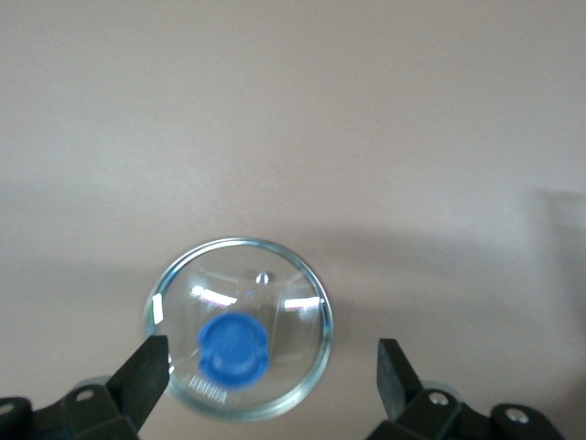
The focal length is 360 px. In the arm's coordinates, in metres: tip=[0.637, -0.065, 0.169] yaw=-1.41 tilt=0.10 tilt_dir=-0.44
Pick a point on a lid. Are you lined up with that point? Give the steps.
Lid: at (284, 284)
Where the gripper would land: (274, 290)
Error right in the picture ≈ 0.009 m
Error up in the picture ≈ 0.006 m
Picture right, in the arm's axes = (cos(yaw), sin(yaw)) = (cos(-1.41), sin(-1.41)) = (0.160, -0.987)
Picture up, in the arm's axes = (-sin(yaw), cos(yaw)) = (0.987, 0.160)
Move = error right × picture right + error up × picture up = 0.009 × (0.160, -0.987) + 0.006 × (0.987, 0.160) = (0.007, -0.008) m
Target = tip + move = (0.637, -0.065) + (0.007, -0.008) = (0.644, -0.073) m
Distance to move = √(0.007² + (-0.008)²) = 0.011 m
Lined up (within 0.02 m)? 0.011 < 0.02, so yes
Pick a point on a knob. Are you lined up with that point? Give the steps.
Knob: at (233, 348)
Where the gripper would land: (274, 290)
Error right in the picture ≈ -0.033 m
Error up in the picture ≈ -0.034 m
Picture right, in the arm's axes = (cos(yaw), sin(yaw)) = (cos(-1.41), sin(-1.41)) = (0.160, -0.987)
Picture up, in the arm's axes = (-sin(yaw), cos(yaw)) = (0.987, 0.160)
Move = error right × picture right + error up × picture up = -0.033 × (0.160, -0.987) + (-0.034) × (0.987, 0.160) = (-0.039, 0.027) m
Target = tip + move = (0.637, -0.065) + (-0.039, 0.027) = (0.598, -0.038) m
Distance to move = √((-0.039)² + 0.027²) = 0.047 m
Lined up (within 0.02 m)? 0.047 ≥ 0.02, so no
